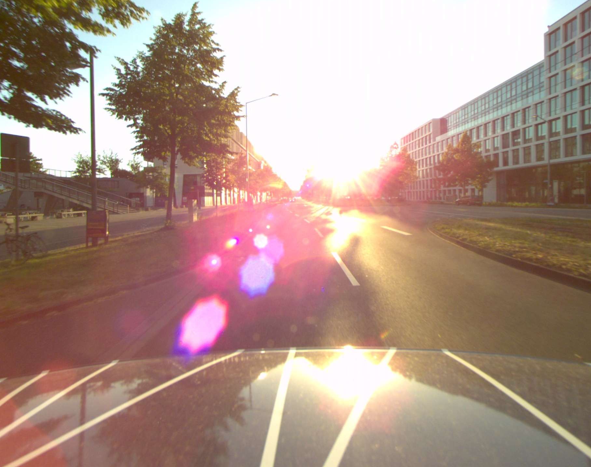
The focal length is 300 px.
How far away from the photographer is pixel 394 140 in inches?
1902

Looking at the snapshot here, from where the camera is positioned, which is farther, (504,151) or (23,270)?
(504,151)

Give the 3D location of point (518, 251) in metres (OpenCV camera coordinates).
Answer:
(5.11, 0.38, 6.92)

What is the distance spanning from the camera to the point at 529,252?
6768 millimetres

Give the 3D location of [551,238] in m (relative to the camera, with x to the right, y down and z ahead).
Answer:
(8.03, 0.11, 9.45)

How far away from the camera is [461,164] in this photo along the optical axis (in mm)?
46074

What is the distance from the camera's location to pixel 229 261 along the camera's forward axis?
820 centimetres

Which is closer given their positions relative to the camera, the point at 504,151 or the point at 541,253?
the point at 541,253

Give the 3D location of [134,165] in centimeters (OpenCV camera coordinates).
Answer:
(-4163, -1769, 7491)

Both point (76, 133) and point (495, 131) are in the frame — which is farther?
point (495, 131)

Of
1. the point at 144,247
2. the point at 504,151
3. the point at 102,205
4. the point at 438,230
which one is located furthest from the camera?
the point at 504,151

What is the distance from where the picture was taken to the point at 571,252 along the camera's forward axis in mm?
6799

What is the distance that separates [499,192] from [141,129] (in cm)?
7056

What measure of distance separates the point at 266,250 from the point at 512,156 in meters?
63.0

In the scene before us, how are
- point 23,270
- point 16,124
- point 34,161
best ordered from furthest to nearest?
point 34,161
point 23,270
point 16,124

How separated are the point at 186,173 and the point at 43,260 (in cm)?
5711

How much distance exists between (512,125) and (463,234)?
196ft

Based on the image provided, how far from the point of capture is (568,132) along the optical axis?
43288mm

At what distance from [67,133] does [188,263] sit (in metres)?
4.33

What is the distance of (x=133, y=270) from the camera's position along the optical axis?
6461 millimetres

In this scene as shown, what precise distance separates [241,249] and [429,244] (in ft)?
19.7

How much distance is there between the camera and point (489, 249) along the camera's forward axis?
739cm

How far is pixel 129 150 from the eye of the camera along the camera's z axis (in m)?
13.6
